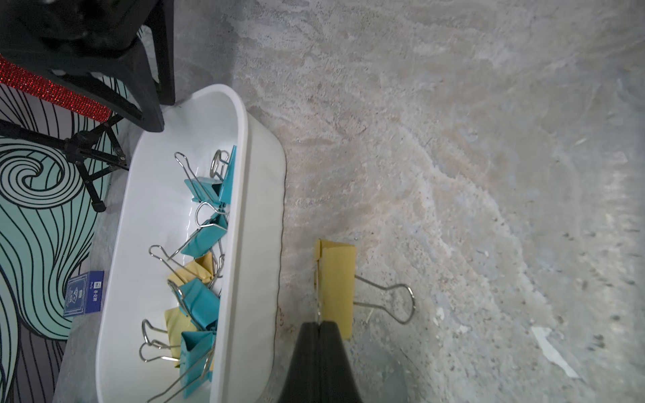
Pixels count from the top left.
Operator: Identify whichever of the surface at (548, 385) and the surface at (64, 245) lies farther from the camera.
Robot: the surface at (64, 245)
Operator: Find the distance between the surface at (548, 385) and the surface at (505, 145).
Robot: 4.6 inches
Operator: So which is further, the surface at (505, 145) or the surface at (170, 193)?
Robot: the surface at (170, 193)
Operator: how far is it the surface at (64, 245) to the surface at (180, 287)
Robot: 15.5 inches
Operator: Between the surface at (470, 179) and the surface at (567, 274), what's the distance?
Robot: 2.4 inches
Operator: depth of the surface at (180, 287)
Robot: 8.9 inches
